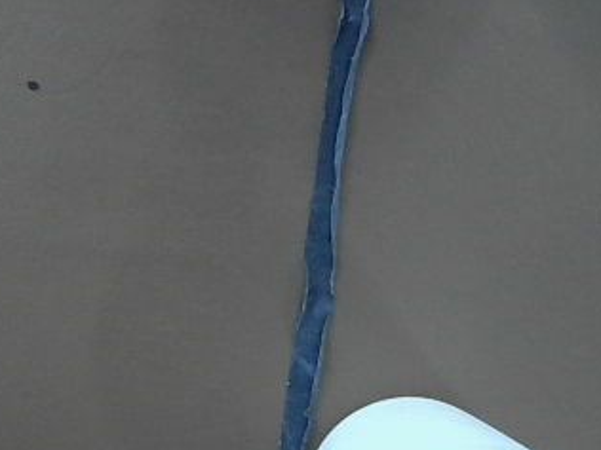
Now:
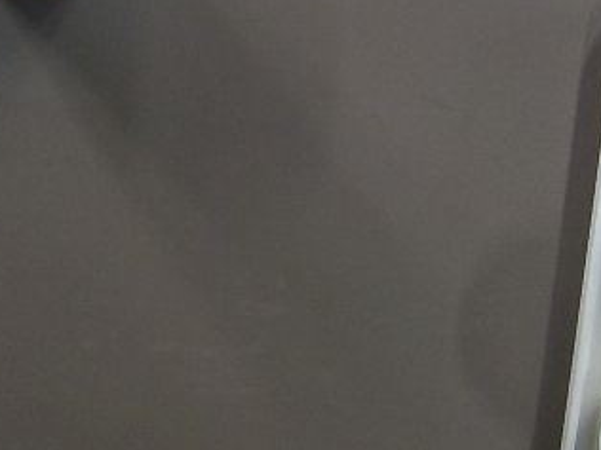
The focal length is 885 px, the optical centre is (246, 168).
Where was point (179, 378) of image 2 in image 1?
out of view
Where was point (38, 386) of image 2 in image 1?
[515, 403]
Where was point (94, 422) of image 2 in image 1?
out of view
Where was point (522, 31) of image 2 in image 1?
out of view
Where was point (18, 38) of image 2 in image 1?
out of view
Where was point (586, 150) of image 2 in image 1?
out of view
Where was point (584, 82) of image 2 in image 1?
out of view
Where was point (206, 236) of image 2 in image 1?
out of view
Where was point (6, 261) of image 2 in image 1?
[471, 237]
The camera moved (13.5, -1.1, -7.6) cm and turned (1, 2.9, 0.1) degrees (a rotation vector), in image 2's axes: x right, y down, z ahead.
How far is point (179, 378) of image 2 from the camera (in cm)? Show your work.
Same point in image 1: out of view, so can't triangulate
Depth ≈ 31.9 cm
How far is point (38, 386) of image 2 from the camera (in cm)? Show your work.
Same point in image 1: (515, 403)
Lens distortion: small
Corrected for the turn = (515, 403) rotated by (-1, -2.9, -0.1) degrees = (468, 416)
Shift in x = 468 - 38 = 430 px
Pixels from centre = 468 - 246 = 222 px
Depth = (focal length × move right - pixels from centre × move ahead) / shift = (885 × 13.5 - 222 × (-7.6)) / 430 = (11947.5 - (-1687.2)) / 430 = 13634.7 / 430 = 31.7 cm
